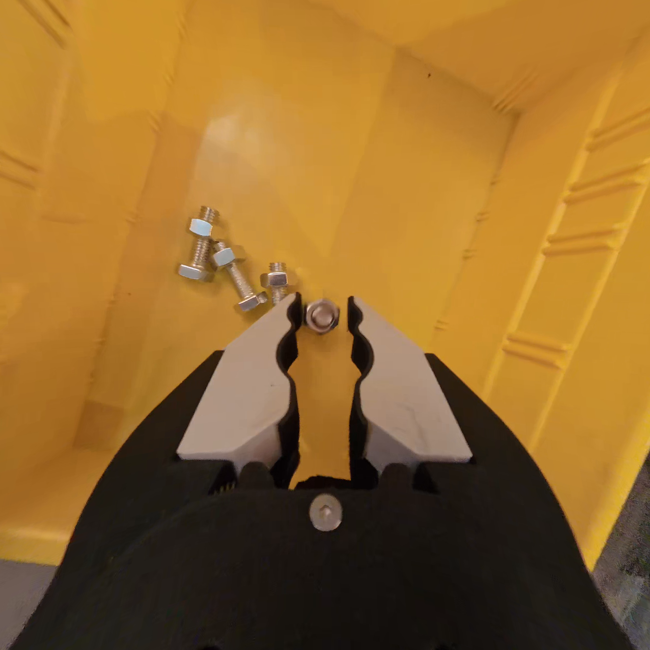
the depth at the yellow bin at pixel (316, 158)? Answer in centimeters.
14.9
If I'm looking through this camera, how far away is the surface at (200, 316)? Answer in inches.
6.0
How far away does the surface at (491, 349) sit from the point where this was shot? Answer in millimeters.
131
